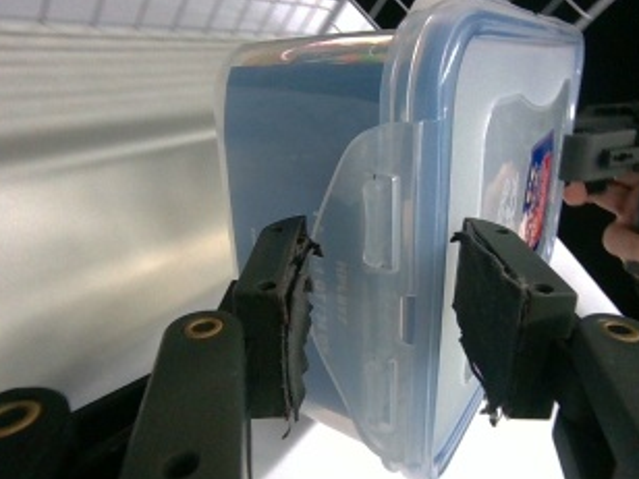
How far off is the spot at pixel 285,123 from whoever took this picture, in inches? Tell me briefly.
The camera is separated from the spot at pixel 285,123 by 4.9 inches.
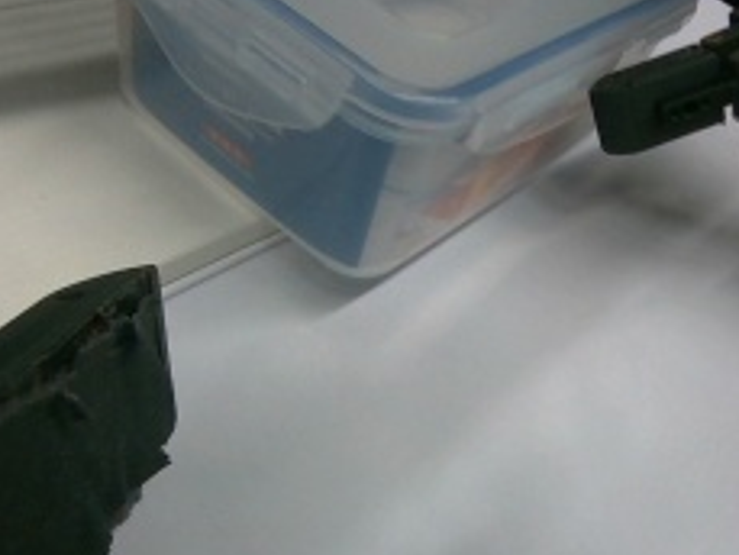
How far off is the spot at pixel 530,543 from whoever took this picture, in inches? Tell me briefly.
The camera is separated from the spot at pixel 530,543 by 6.9 inches.
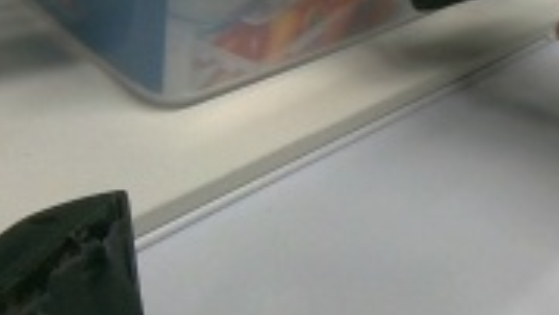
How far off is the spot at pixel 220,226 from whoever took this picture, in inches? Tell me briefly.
The camera is separated from the spot at pixel 220,226 by 8.8 inches.
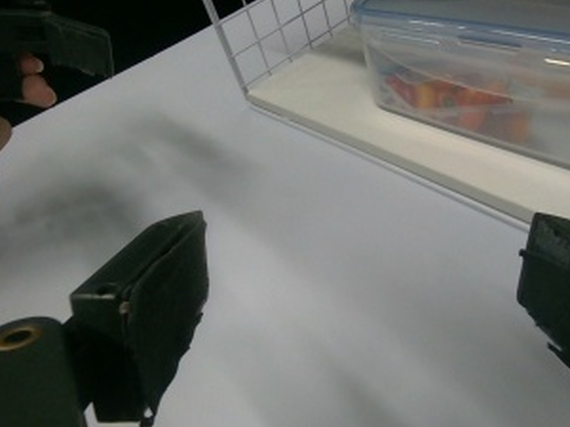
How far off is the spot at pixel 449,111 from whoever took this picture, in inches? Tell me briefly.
The camera is separated from the spot at pixel 449,111 by 8.9 inches.
